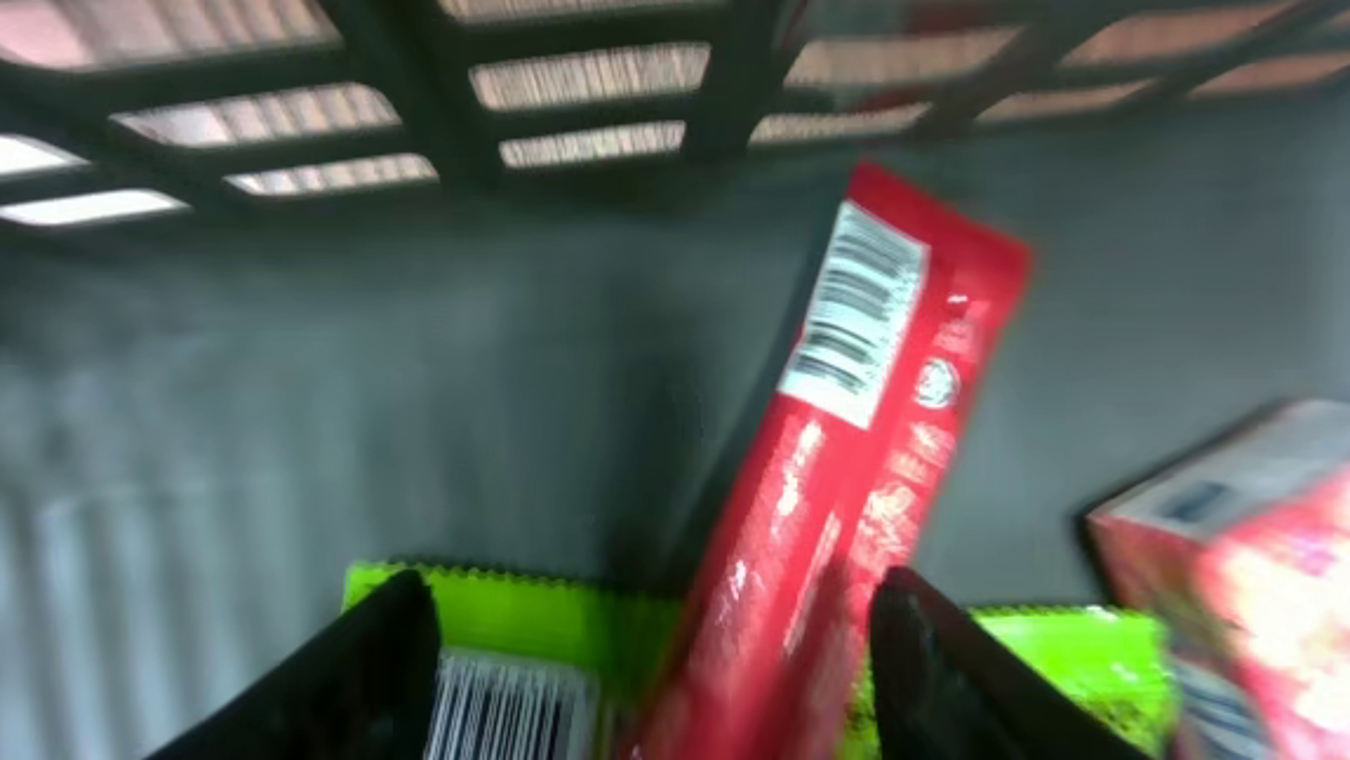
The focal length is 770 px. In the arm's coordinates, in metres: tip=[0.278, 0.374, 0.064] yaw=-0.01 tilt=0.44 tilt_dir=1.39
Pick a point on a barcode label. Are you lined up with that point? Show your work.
Barcode label: pixel (869, 290)
Going straight down, the gripper lands at: (633, 520)
Error right in the image ≈ 0.036 m
Error up in the image ≈ 0.040 m
Image right, in the arm's axes = (cos(yaw), sin(yaw)) = (cos(-0.01), sin(-0.01)) = (1.000, -0.010)
Image up, in the arm's axes = (-sin(yaw), cos(yaw)) = (0.010, 1.000)
Move = error right · image right + error up · image up = 0.036 · (1.000, -0.010) + 0.040 · (0.010, 1.000) = (0.036, 0.040) m
Target = tip + move = (0.278, 0.374) + (0.036, 0.040) = (0.314, 0.414) m
Length of the move = √(0.036² + 0.040²) = 0.054 m
Lined up (within 0.02 m)? 0.054 ≥ 0.02, so no
